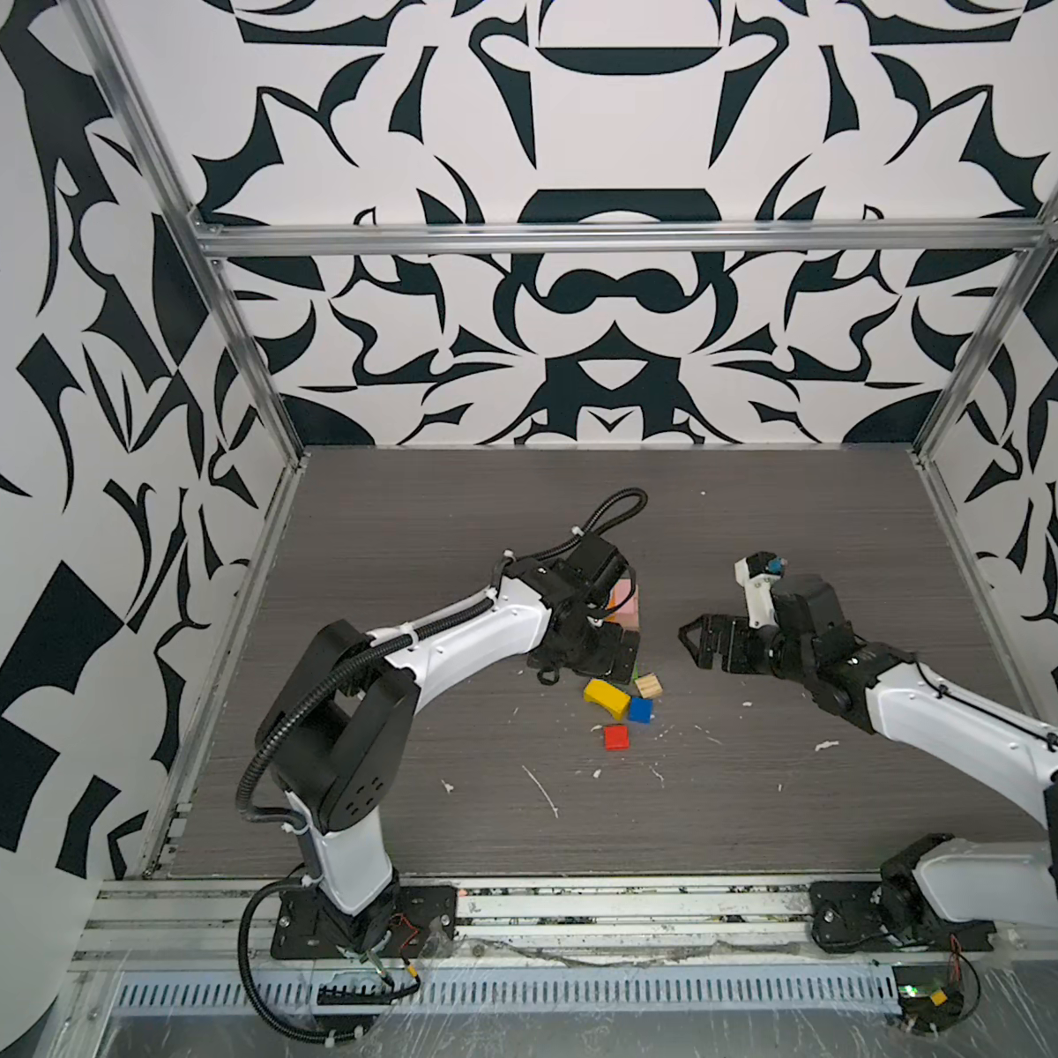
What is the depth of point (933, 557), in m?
1.147
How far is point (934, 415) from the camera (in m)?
1.216
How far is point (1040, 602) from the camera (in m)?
0.963
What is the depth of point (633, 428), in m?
1.250
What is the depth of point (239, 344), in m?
1.072
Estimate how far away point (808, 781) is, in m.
0.861
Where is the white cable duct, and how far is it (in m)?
(763, 989), 0.715 m
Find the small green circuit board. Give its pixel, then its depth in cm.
(931, 998), 71.4 cm
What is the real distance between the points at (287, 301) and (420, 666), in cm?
77.9
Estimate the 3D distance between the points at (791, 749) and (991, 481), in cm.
57.2
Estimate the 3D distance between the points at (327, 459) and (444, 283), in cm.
43.3
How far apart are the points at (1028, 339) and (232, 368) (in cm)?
125.1
